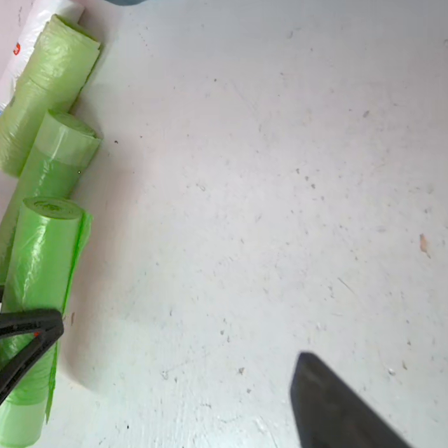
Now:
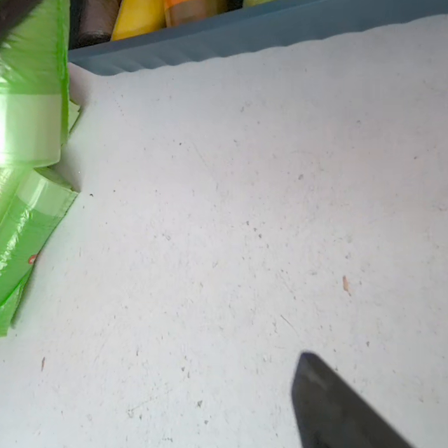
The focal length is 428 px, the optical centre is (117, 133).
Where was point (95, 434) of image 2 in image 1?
[128, 392]
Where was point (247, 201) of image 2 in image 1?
[297, 145]
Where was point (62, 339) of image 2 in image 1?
[91, 294]
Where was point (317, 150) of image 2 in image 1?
[388, 80]
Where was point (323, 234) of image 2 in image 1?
[394, 183]
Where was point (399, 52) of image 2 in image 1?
out of view
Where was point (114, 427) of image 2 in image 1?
[148, 388]
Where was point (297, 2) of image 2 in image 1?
out of view
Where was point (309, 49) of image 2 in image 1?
out of view
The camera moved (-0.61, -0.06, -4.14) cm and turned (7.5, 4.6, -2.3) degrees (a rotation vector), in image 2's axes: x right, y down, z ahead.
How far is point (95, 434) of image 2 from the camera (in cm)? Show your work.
In image 1: (128, 392)
Lens distortion: small, but non-square pixels can throw off triangulation
Estimated depth ~ 30.9 cm
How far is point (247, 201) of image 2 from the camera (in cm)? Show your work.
In image 1: (297, 145)
Lens distortion: small
Corrected for the turn = (297, 145) rotated by (-7.5, -4.6, 2.3) degrees = (258, 207)
Parallax in x = 258 - 247 = 11 px
Pixels from centre = 258 - 117 = 141 px
Depth = (focal length * move right - pixels from centre * move ahead) / parallax = (428 * (-0.61) - 141 * (-4.14)) / 11 = (-261.08 - (-583.74)) / 11 = 322.66 / 11 = 29.3 cm
